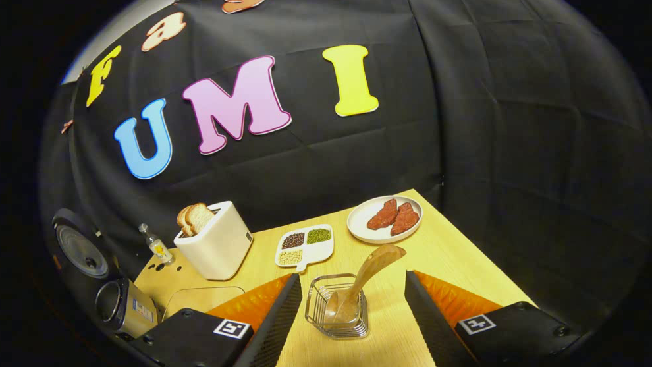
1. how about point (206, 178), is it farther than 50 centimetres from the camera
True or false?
true
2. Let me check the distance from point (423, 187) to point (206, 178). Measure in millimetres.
928 millimetres
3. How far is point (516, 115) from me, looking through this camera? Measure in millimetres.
444 millimetres
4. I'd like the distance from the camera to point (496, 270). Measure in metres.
0.273 metres
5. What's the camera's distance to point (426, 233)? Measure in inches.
18.2 inches
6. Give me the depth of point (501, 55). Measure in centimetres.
37.5 centimetres
